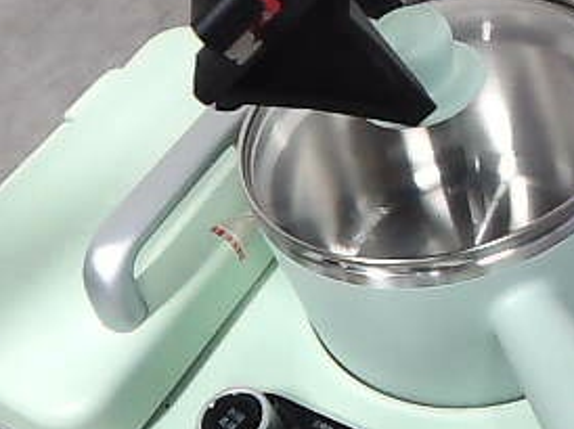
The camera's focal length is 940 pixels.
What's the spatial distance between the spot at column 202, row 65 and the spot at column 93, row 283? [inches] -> around 5.1 inches
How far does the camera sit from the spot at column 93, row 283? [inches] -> around 16.1 inches
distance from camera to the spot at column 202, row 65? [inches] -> around 12.8 inches
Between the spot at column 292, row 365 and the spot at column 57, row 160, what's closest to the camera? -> the spot at column 292, row 365
